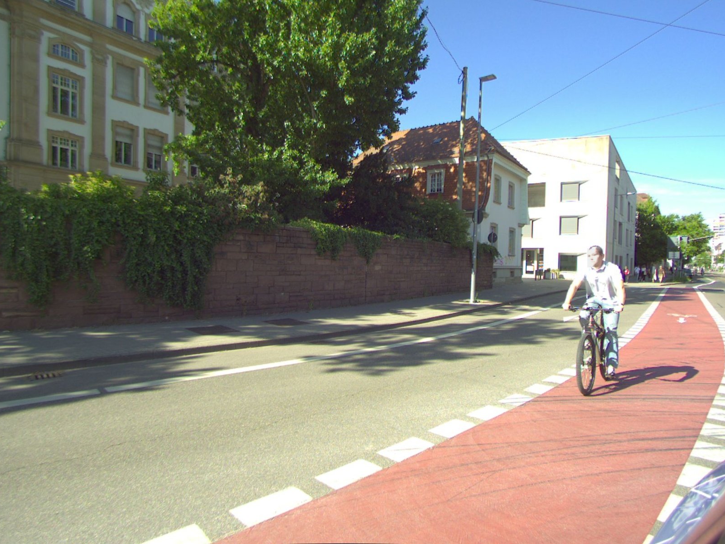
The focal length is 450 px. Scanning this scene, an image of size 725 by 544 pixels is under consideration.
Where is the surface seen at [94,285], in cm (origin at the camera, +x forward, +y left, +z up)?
(918, 559, -28)

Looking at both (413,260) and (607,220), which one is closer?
(413,260)

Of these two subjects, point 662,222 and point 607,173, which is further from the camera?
point 662,222

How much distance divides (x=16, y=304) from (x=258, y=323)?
15.6 feet

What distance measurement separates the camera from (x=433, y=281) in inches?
789

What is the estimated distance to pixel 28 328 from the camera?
857 centimetres

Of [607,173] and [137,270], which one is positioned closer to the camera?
[137,270]

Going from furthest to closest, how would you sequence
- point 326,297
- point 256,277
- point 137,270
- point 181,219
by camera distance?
point 326,297
point 256,277
point 181,219
point 137,270

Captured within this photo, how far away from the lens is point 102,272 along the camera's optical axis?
30.7 feet

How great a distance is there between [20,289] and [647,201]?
270 feet

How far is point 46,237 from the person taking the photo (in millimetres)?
8542

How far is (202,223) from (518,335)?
7739mm

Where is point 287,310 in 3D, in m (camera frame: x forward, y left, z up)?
(12.79, 2.13, -1.06)

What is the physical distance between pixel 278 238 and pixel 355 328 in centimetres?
348

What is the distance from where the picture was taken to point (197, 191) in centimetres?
1115

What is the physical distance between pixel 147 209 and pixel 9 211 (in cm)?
245

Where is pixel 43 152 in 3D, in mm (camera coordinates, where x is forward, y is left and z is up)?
(25941, 18967, 6820)

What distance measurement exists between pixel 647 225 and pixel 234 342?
80.3m

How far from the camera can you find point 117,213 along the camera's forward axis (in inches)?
369

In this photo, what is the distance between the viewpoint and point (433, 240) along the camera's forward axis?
19.9 metres

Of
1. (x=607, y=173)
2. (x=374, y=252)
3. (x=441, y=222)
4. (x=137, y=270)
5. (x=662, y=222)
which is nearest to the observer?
(x=137, y=270)

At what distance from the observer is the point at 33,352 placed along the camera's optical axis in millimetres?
6863

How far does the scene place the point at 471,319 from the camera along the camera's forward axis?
43.5 feet
